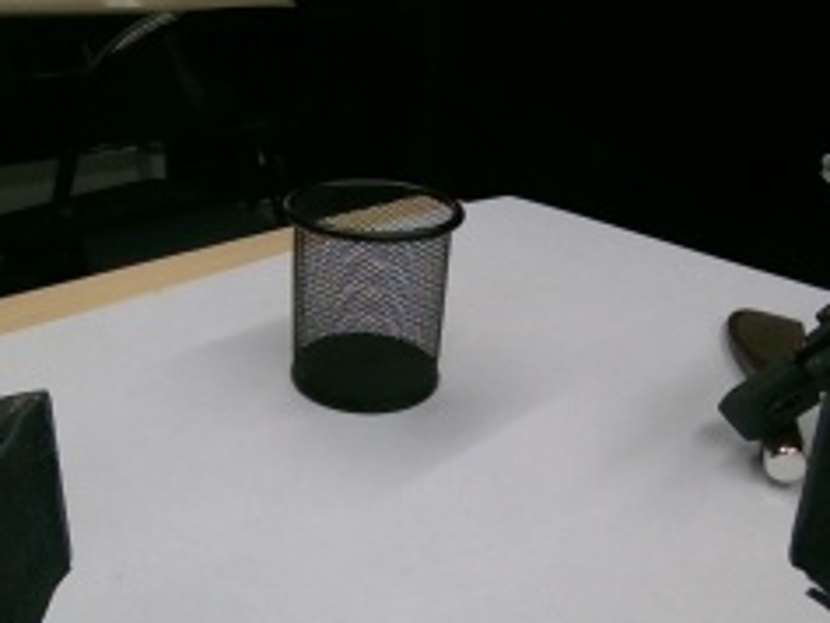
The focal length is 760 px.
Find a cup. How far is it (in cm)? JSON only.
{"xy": [358, 330], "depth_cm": 37.5}
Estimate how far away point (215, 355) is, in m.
0.45
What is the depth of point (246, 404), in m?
0.40
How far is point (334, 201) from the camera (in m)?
0.41
